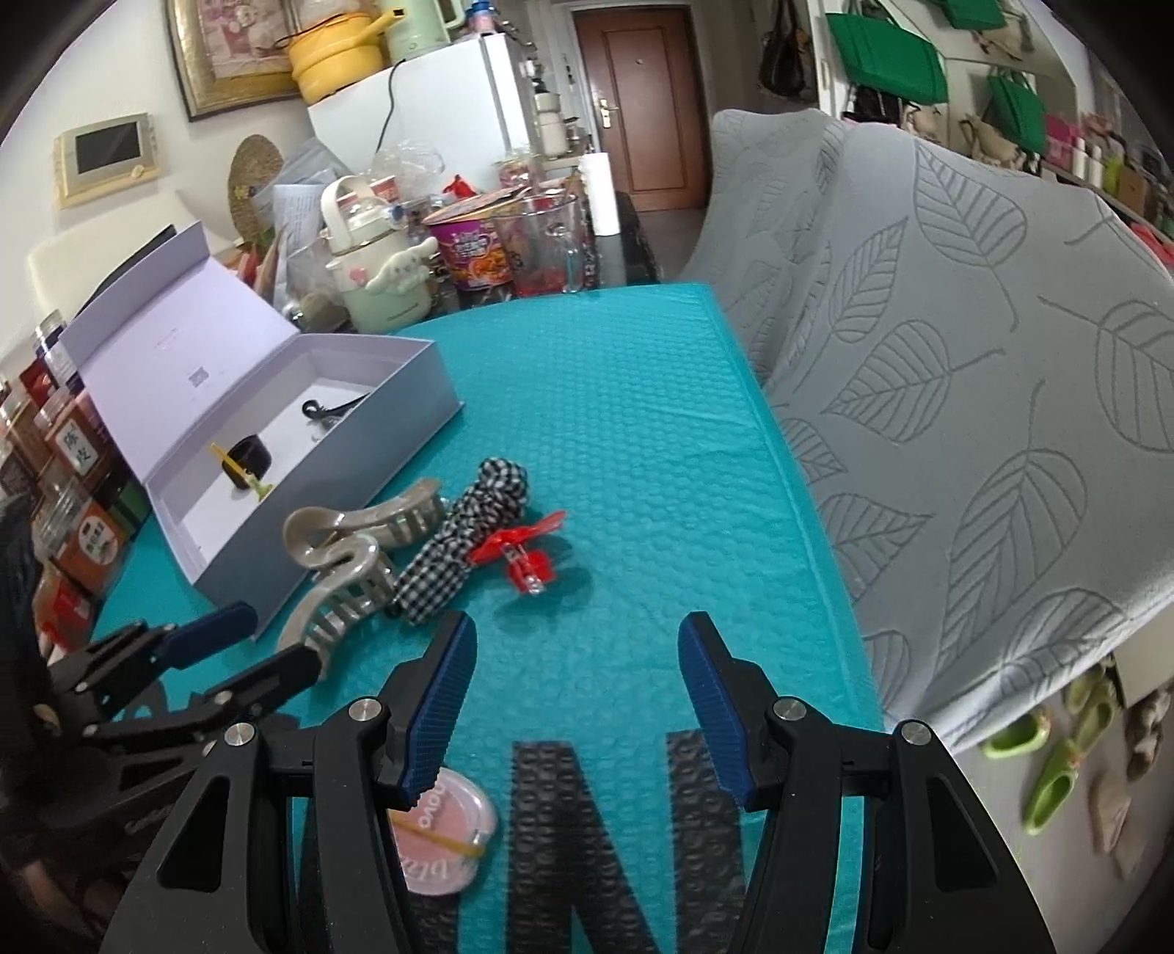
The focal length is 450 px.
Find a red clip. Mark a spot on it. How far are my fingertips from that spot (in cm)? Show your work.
Where the fingertips would meet: pixel (581, 624), depth ≈ 12.9 cm
Red clip: pixel (527, 571), depth ≈ 19.2 cm
Forward = object depth − fingertip depth = 19.2 − 12.9 = 6.3 cm
Right of the fingertips ≈ -2.2 cm
Down from the fingertips ≈ -0.6 cm
Distance = √(forward² + right² + down²) = √(6.3² + (-2.2)² + (-0.6)²) = 6.7 cm
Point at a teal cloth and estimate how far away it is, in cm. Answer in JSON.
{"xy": [625, 398], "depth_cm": 28.5}
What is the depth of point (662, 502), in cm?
22.6
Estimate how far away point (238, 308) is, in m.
0.35
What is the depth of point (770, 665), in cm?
15.8
